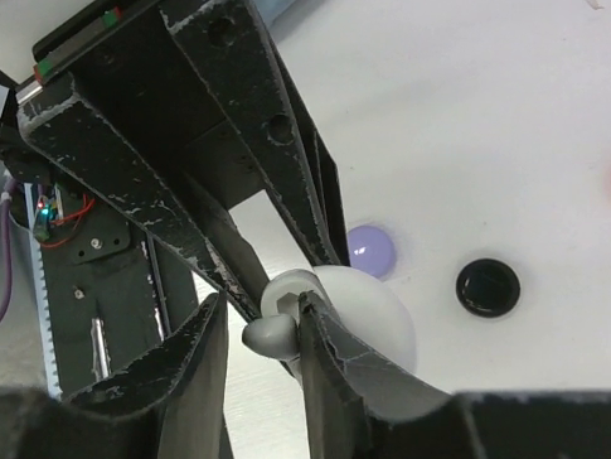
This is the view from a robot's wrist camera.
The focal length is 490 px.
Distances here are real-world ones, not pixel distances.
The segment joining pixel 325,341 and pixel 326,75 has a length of 43.5 centimeters.
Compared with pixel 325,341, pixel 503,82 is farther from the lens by 36.6 centimeters.
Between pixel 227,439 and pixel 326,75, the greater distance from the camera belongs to pixel 326,75.
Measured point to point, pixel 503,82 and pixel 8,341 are 54.3 centimeters apart.
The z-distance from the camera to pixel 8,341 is 47.4 centimeters.
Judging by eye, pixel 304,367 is 12.6 centimeters from the camera.
